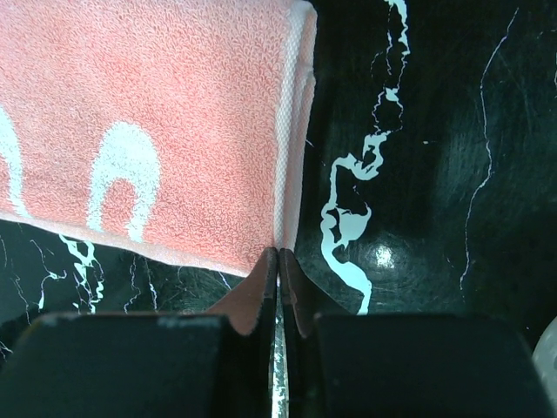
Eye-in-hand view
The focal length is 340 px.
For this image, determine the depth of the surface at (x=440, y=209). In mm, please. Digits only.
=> 148
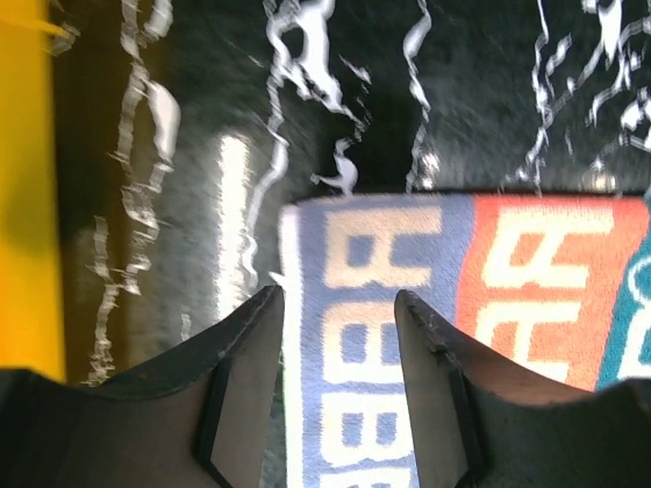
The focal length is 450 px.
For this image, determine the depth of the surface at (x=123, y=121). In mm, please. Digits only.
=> 169
